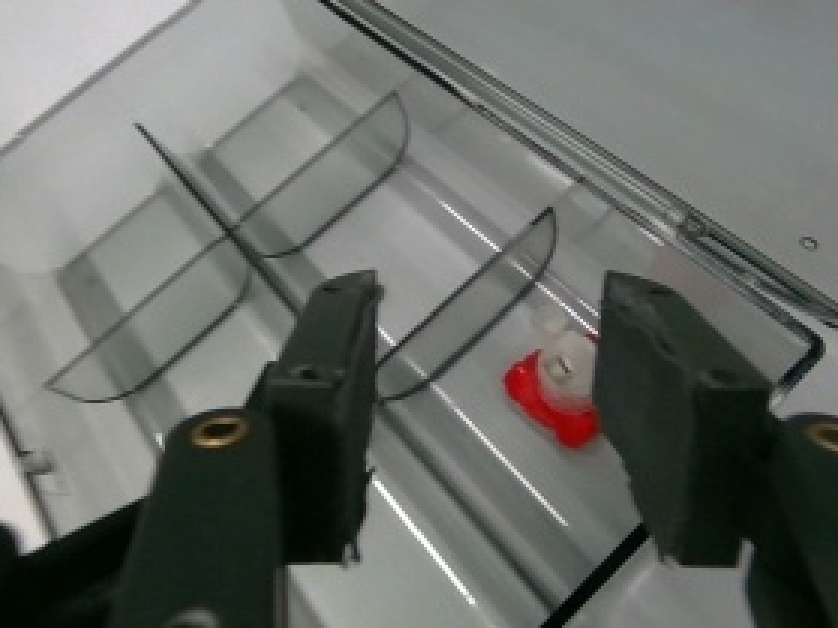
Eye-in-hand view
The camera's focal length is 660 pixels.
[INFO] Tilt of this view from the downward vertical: 29°
